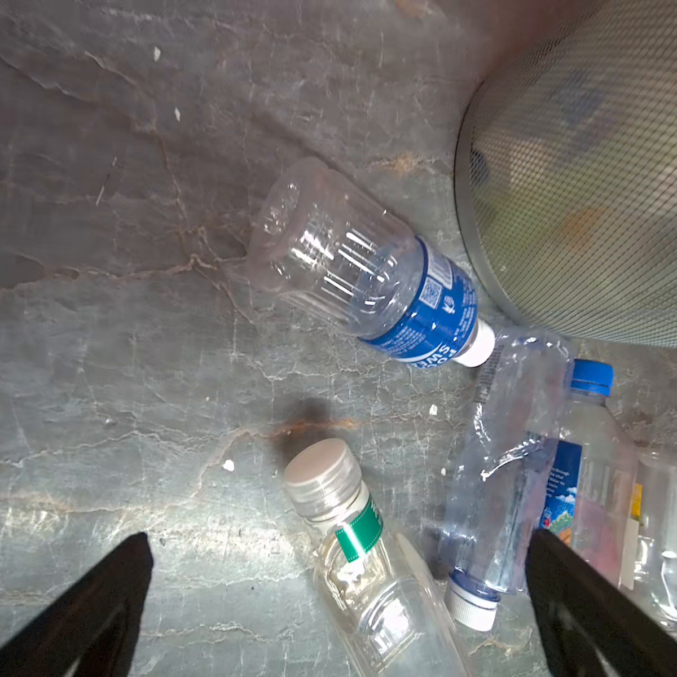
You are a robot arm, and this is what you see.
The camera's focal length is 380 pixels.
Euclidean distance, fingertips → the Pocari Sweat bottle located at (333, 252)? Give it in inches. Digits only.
4.3
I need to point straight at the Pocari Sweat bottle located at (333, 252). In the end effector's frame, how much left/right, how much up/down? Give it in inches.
0.1 left and 1.7 up
